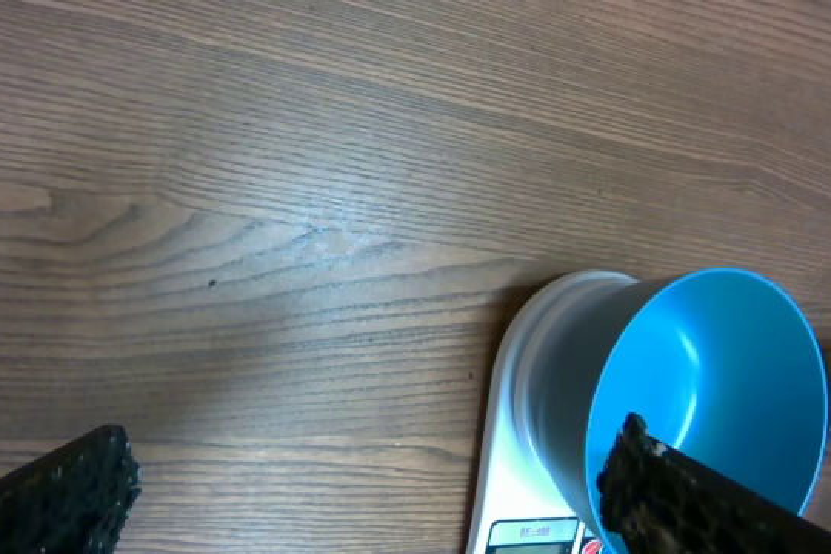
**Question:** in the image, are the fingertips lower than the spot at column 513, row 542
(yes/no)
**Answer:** No.

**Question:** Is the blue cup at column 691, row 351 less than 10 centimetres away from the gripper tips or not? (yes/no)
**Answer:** No.

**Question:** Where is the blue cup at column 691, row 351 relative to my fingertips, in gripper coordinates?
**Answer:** 20.0 centimetres to the right, then 11.1 centimetres down, then 19.6 centimetres forward.

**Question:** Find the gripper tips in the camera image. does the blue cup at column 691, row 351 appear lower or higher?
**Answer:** Higher.

